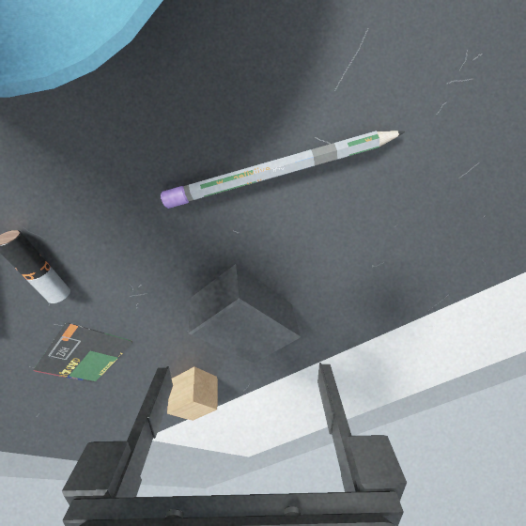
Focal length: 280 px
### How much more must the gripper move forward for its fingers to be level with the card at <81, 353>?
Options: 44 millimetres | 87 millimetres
87 millimetres

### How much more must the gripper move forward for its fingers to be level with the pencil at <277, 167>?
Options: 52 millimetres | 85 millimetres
52 millimetres

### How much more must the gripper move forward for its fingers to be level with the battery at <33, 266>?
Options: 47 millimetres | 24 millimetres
47 millimetres

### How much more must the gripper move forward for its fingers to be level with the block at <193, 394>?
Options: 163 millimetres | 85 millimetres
85 millimetres

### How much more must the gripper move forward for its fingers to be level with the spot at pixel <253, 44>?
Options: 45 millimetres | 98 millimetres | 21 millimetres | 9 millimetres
45 millimetres

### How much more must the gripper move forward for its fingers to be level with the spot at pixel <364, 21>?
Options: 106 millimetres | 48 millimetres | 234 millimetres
48 millimetres

